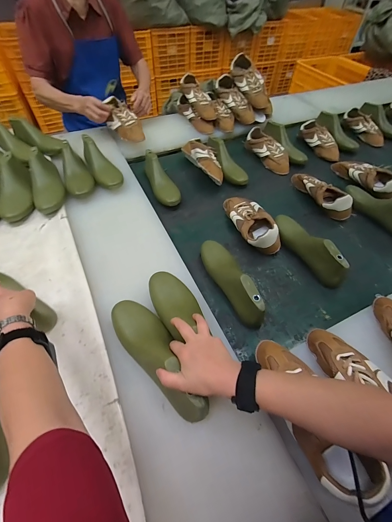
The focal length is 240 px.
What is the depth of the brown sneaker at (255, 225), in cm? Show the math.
Edge pixels: (233, 197), (276, 253)
Real size across the line of sight ~ 21.3 cm
Apparent size = sqrt((276 - 233)**2 + (253 - 197)**2) = 71 px
Distance from the camera = focal length * real size / apparent size = 240 * 21.3 / 71 = 72.0 cm
